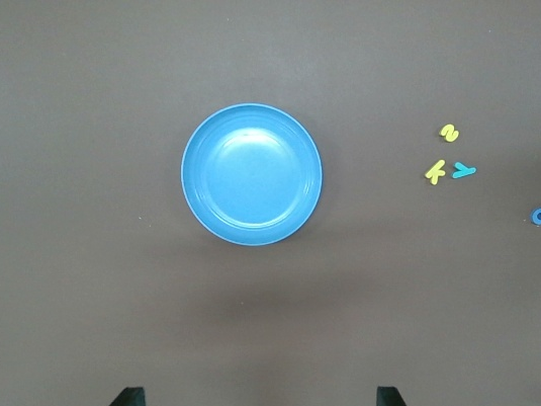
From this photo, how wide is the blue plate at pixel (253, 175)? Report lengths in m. 0.199 metres
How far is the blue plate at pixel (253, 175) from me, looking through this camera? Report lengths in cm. 56.9 centimetres
